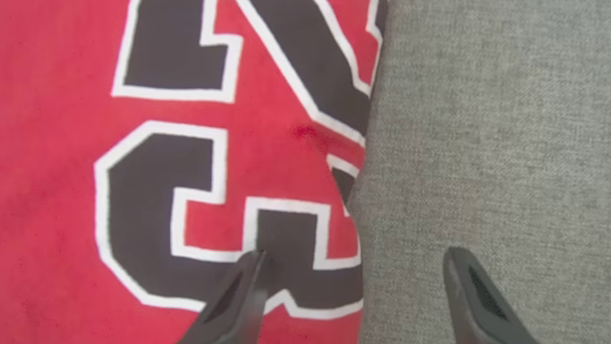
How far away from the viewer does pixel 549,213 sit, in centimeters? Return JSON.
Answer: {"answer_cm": 12.2}
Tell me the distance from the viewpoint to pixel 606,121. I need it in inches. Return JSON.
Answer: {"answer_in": 4.8}
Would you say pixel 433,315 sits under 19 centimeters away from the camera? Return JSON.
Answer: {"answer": true}
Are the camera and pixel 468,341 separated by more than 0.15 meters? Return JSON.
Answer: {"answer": false}
